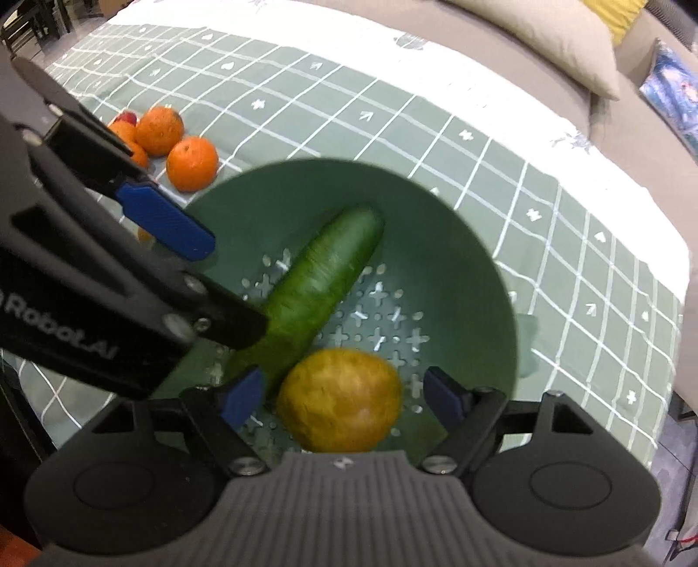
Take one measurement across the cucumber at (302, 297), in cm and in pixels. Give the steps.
True span ≈ 3.5 cm
Endpoints: (278, 281), (330, 316)
Apparent span = √((330 - 278)² + (316 - 281)²) = 63 px
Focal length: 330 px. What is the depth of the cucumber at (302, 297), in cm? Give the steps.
Depth = focal length · true span / apparent span = 330 · 3.5 / 63 = 18.3 cm
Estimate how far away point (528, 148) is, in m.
0.299
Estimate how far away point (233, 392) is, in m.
0.099
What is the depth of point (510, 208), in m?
0.266
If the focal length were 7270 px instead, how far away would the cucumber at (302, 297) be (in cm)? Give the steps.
Depth = focal length · true span / apparent span = 7270 · 3.5 / 63 = 403.9 cm
